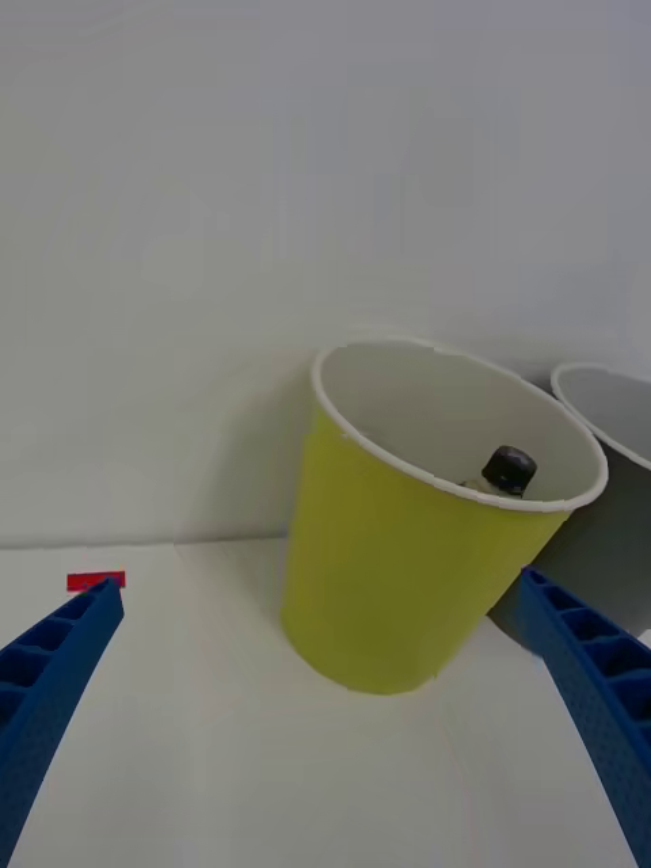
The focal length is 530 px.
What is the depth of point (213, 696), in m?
0.394
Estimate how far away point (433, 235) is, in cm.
40.0
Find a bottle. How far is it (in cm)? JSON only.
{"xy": [507, 471], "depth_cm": 41.1}
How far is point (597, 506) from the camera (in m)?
0.399
